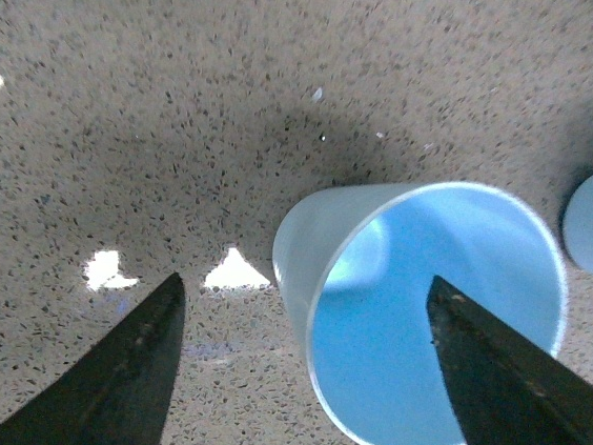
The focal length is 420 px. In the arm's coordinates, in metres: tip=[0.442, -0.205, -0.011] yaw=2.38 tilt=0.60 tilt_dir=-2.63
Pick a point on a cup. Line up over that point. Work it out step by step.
Cup: at (583, 213)
Spot straight below the gripper: (303, 289)
Offset right in the image: about 0.162 m
Offset up in the image: about 0.026 m
Image right, in the arm's axes = (cos(yaw), sin(yaw)) = (cos(2.38), sin(2.38)) = (-0.724, 0.690)
Image up, in the arm's axes = (-sin(yaw), cos(yaw)) = (-0.690, -0.724)
Move = offset right * image right + offset up * image up = 0.162 * (-0.724, 0.690) + 0.026 * (-0.690, -0.724) = (-0.135, 0.093) m
New position = tip + move = (0.442, -0.205) + (-0.135, 0.093) = (0.307, -0.112) m
Length of the move = sqrt((-0.135)^2 + 0.093^2) = 0.164 m
Lined up before the move (within 0.02 m)? 0.164 >= 0.02, so no
